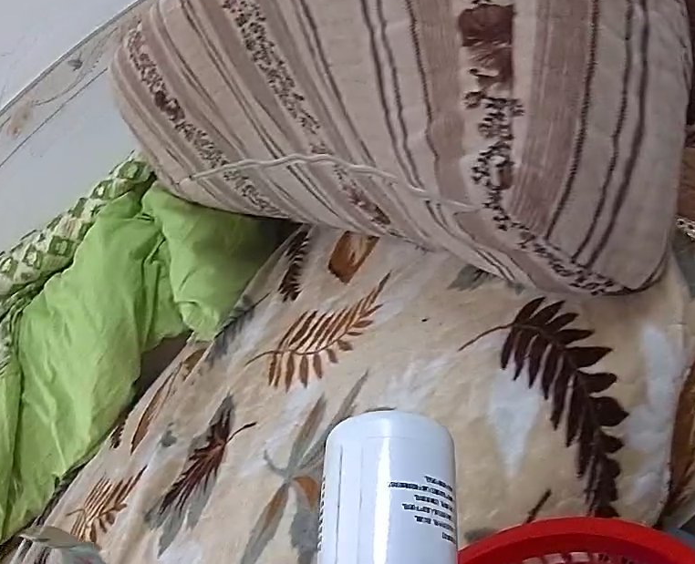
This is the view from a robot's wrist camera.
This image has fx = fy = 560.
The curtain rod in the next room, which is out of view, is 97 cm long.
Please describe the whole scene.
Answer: A large striped pillow rests on a cream blanket printed with brown and grey leaves, with crumpled green fabric to the left. In the foreground are a white cylindrical container with dark printing and part of a red plastic item with holes in it. A pale wall shows in the upper left corner.
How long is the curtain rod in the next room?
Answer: The curtain rod in the next room is 97 cm long.
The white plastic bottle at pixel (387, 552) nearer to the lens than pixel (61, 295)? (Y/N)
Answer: Y
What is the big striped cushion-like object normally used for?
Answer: It is normally used for resting your head or leaning on.
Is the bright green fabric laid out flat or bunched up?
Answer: Bunched up
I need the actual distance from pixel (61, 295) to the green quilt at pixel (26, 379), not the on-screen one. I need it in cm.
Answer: ~14.9cm
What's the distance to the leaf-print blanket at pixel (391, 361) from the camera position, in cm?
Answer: ~44.3cm
